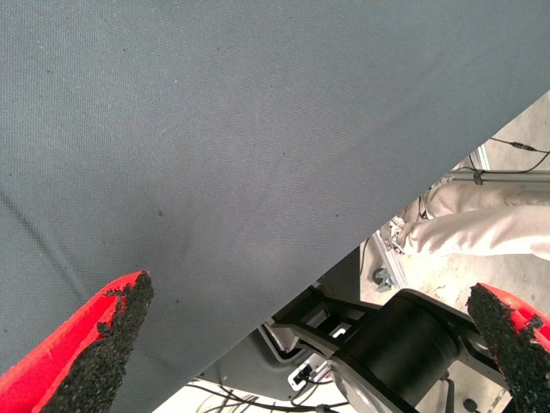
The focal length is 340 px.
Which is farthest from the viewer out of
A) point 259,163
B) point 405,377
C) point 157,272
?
point 405,377

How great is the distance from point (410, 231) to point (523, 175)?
470 millimetres

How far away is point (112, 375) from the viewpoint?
75mm

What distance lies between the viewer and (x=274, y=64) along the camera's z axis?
0.601ft

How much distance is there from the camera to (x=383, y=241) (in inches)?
52.80

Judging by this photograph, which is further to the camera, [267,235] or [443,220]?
[443,220]

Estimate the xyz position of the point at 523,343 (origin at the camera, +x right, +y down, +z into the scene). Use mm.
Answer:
(56, 31, 76)

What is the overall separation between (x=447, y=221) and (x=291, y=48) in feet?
4.62

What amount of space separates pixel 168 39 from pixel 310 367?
3.069 ft

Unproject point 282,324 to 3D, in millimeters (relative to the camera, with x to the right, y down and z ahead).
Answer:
(3, 260, 758)

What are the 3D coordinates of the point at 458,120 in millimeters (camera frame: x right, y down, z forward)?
(139, -70, 260)

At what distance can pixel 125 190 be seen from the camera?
0.506ft

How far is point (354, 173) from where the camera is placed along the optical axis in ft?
0.71

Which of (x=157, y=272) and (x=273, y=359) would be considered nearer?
(x=157, y=272)

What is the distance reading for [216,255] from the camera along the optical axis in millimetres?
178

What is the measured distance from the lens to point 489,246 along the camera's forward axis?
4.396 ft

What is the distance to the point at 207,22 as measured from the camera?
16.4cm

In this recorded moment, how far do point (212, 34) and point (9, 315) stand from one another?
0.16 m

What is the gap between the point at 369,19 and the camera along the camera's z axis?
0.689 feet

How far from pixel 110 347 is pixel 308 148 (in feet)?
0.50

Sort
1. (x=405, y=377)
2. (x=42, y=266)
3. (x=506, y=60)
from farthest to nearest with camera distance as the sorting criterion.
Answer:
(x=405, y=377)
(x=506, y=60)
(x=42, y=266)

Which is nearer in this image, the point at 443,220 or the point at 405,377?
the point at 405,377

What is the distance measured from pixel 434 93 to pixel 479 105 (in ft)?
0.18
